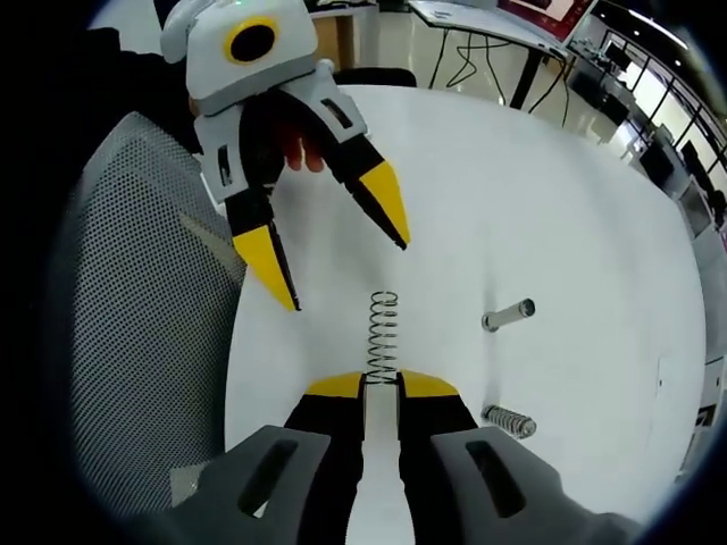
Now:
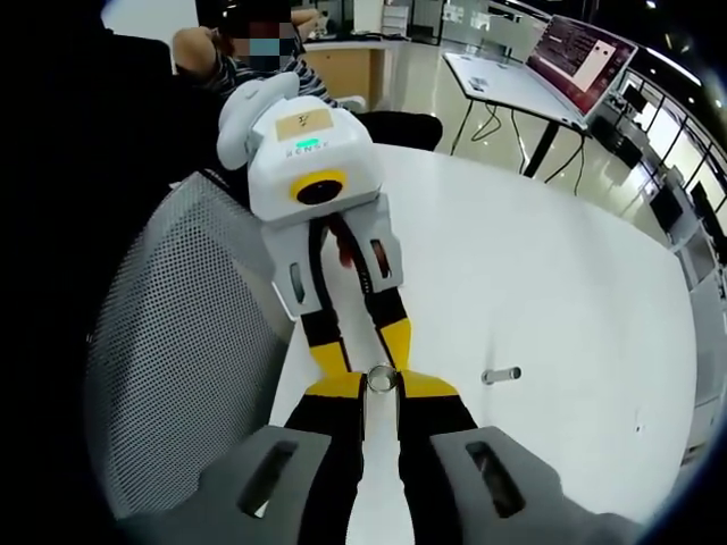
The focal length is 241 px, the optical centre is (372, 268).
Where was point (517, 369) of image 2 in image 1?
[529, 302]
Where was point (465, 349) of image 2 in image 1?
[455, 286]
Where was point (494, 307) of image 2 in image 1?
[487, 234]
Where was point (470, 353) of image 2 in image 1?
[463, 292]
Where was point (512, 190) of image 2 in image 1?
[496, 119]
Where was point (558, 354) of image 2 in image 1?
[572, 292]
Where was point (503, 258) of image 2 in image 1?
[491, 181]
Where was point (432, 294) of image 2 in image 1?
hidden
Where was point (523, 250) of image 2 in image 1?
[513, 173]
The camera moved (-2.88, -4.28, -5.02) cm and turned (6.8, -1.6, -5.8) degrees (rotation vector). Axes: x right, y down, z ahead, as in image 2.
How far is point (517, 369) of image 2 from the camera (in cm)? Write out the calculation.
Same point in image 1: (529, 302)
Lens distortion: too large to triangulate
Estimated depth ≈ 16.9 cm
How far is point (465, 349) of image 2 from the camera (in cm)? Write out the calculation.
Same point in image 1: (455, 286)
Lens distortion: too large to triangulate
Estimated depth ≈ 23.7 cm
